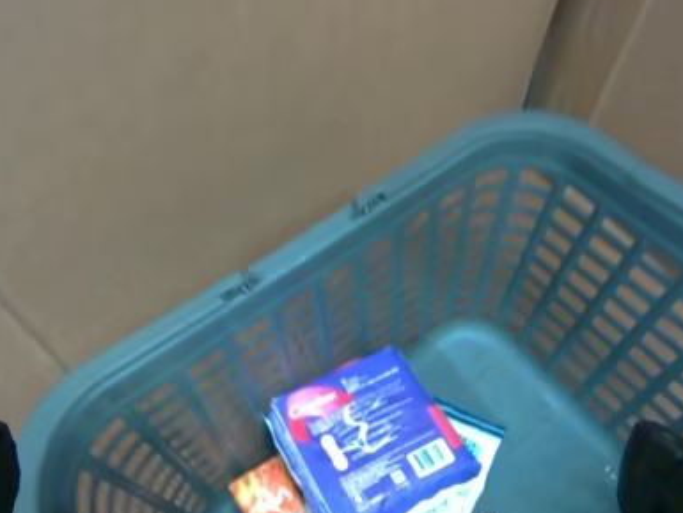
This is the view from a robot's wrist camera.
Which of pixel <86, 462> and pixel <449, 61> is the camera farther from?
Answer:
pixel <449, 61>
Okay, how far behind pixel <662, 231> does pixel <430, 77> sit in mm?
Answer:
194
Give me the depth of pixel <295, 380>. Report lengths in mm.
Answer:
470
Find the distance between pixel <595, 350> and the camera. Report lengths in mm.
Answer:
501
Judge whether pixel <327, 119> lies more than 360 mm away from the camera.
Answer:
Yes.
